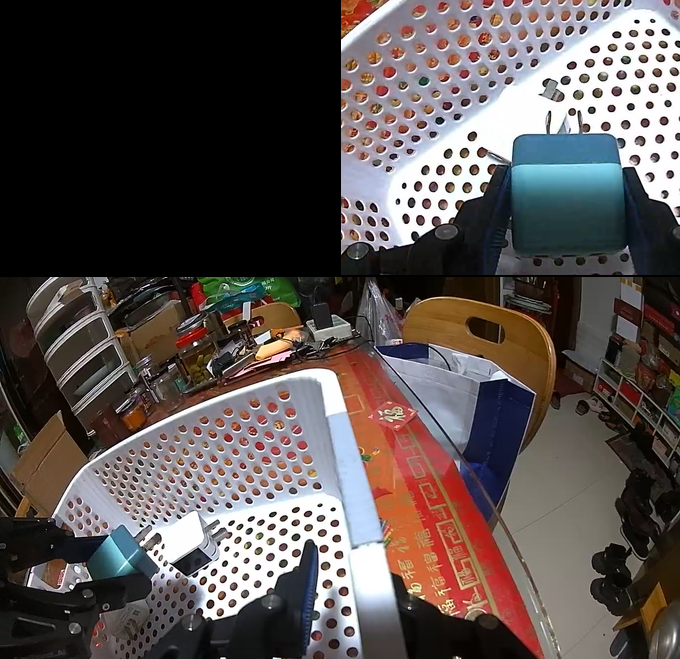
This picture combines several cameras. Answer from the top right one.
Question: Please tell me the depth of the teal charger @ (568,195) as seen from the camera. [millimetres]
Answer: 105 millimetres

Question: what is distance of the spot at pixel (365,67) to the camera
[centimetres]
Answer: 15.1 centimetres

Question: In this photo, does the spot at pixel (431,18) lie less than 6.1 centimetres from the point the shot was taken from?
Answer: No

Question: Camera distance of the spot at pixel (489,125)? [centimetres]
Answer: 21.7 centimetres

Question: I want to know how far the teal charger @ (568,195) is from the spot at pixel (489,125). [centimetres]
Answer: 12.1 centimetres

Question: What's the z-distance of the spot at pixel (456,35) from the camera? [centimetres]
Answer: 17.0 centimetres

